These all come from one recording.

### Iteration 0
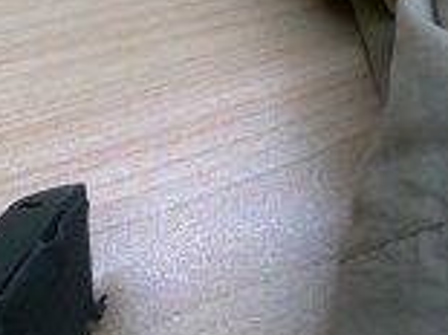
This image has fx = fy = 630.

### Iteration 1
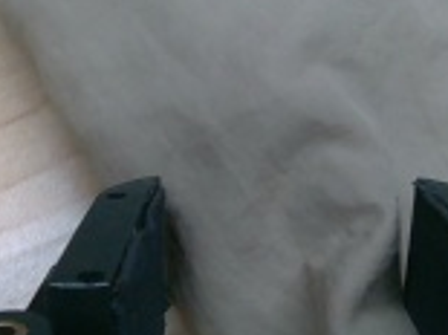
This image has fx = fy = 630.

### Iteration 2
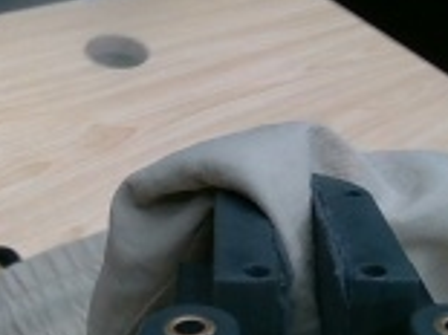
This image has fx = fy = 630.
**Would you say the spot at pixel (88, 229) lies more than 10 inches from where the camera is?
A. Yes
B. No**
A

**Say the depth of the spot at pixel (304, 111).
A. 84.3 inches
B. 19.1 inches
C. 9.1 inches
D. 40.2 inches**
B

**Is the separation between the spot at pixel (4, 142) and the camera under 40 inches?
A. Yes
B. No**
A

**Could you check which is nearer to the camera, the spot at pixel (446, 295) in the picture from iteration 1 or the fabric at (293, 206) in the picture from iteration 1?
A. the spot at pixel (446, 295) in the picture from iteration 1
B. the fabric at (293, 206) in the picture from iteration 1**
A

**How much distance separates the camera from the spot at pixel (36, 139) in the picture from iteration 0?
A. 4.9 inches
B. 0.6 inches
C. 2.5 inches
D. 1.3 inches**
A

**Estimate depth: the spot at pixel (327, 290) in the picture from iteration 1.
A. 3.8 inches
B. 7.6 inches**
A

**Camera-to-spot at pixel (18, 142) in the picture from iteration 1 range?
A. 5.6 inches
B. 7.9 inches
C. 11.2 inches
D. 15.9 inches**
A

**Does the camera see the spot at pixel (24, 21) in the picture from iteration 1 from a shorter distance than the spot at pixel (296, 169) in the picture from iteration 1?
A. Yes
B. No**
B

